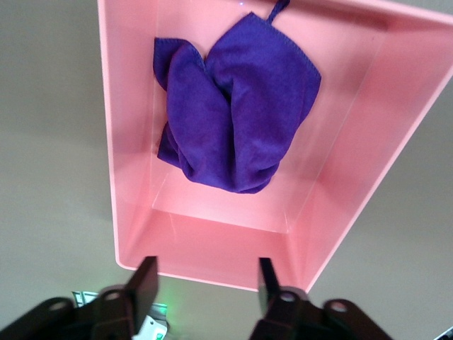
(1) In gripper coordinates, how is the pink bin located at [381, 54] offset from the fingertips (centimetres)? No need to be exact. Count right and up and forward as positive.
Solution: [+16, +16, +12]
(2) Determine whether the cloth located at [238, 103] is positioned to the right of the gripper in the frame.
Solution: Yes.
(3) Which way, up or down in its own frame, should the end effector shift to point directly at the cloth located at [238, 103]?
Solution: up
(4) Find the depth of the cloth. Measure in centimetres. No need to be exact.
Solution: 27
